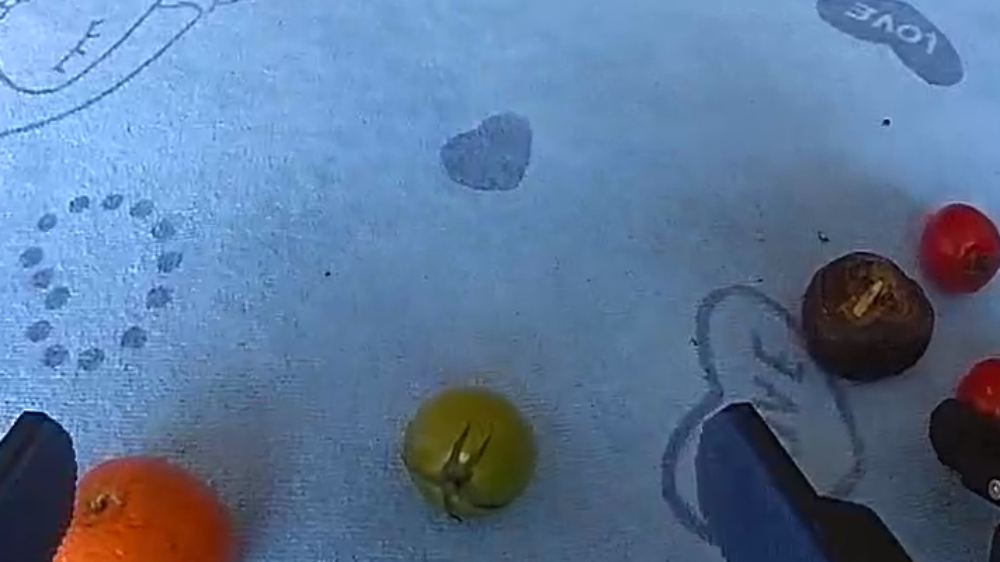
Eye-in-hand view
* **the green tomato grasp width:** 1.1 inches
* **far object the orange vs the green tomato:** the green tomato
